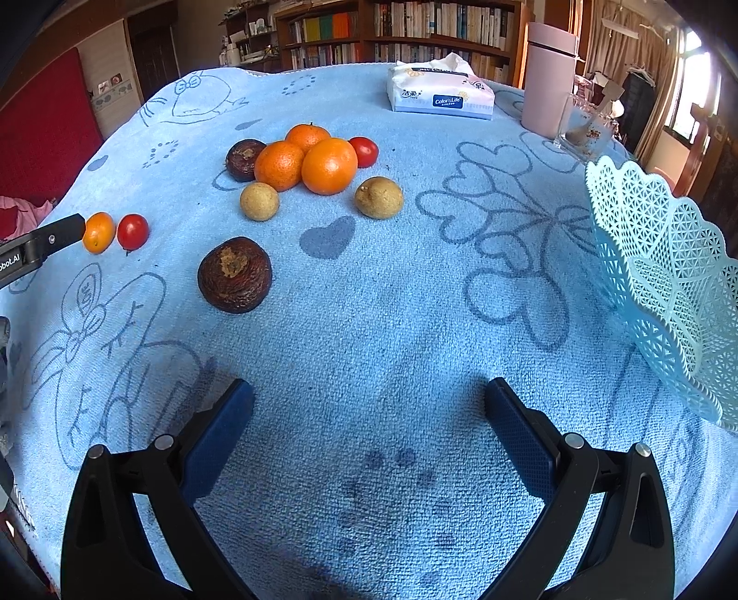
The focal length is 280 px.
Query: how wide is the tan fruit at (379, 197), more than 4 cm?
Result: No.
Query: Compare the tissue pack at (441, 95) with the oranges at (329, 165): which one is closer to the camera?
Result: The oranges.
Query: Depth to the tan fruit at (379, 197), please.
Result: Approximately 15.2 cm.
